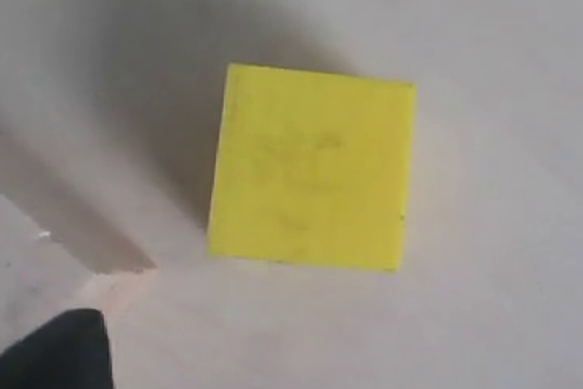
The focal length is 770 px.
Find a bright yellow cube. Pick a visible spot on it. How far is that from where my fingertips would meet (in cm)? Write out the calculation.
Where the fingertips would meet: at (381, 362), depth ≈ 12.0 cm
Bright yellow cube: at (315, 144), depth ≈ 23.0 cm
Ahead = object depth - fingertip depth = 23.0 - 12.0 = 11.0 cm
Right of the fingertips ≈ -1.8 cm
Down from the fingertips ≈ -3.4 cm
Straight-line distance = sqrt(ahead^2 + right^2 + down^2) = sqrt(11.0^2 + (-1.8)^2 + (-3.4)^2) = 11.7 cm
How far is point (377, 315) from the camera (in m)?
0.29
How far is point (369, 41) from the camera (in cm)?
30.7
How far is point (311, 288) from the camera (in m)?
0.29
